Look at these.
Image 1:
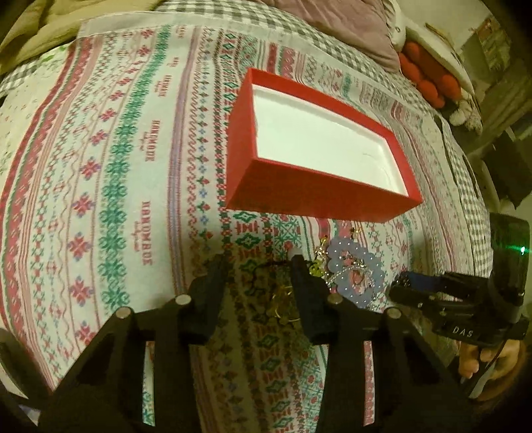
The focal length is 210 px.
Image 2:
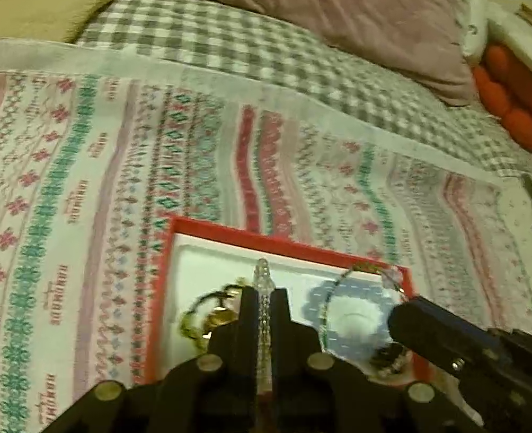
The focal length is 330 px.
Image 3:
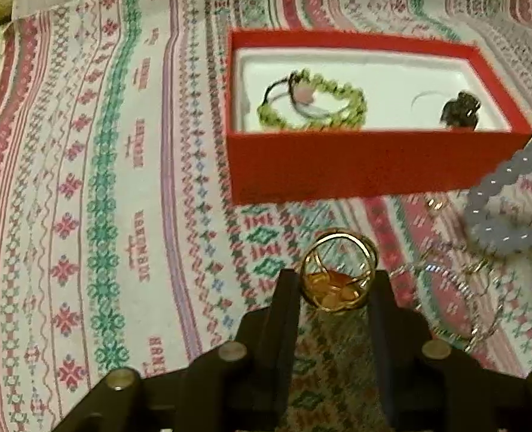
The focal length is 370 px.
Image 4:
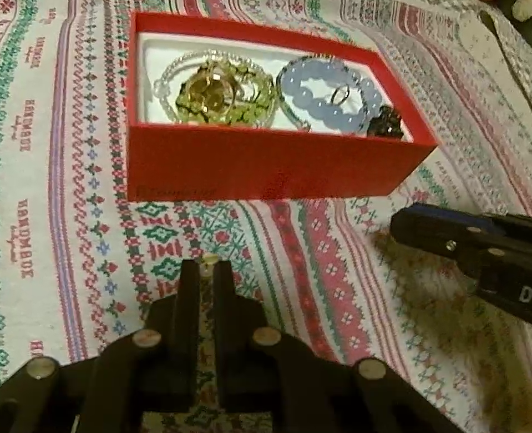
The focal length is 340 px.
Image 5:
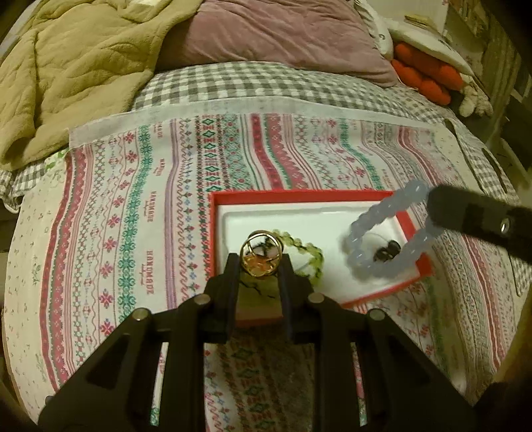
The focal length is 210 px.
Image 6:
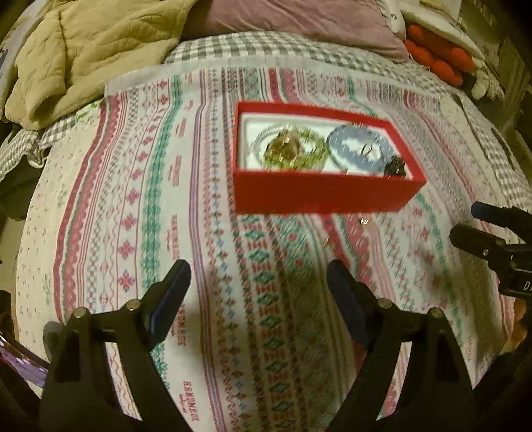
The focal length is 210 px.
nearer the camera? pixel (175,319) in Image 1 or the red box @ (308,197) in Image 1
pixel (175,319) in Image 1
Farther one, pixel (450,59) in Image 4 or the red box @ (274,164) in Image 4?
pixel (450,59) in Image 4
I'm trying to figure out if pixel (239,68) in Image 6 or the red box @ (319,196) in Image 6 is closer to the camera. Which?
red box @ (319,196) in Image 6
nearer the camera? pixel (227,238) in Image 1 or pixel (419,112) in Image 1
pixel (227,238) in Image 1
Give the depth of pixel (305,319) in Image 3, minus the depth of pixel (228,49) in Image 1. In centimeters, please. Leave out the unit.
-3.5
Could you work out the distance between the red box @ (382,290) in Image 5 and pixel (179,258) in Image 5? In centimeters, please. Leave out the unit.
16.3
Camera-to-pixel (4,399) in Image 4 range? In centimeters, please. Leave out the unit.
4.9
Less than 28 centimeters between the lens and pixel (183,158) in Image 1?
yes
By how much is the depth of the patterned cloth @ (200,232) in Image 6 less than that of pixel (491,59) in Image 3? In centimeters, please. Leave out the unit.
12.1
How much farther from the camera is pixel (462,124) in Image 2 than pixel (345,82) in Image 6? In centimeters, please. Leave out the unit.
34.3
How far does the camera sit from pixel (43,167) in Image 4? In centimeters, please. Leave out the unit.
14.7
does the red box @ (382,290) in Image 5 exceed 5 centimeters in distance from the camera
yes
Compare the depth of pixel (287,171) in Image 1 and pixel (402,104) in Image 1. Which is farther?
pixel (402,104) in Image 1
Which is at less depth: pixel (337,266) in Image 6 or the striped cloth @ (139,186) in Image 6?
pixel (337,266) in Image 6
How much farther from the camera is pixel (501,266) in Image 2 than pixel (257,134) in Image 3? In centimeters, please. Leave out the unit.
22.2
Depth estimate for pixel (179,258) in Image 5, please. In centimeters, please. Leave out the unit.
16.4
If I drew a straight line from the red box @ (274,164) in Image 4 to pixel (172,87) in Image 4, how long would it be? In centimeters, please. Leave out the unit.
6.5
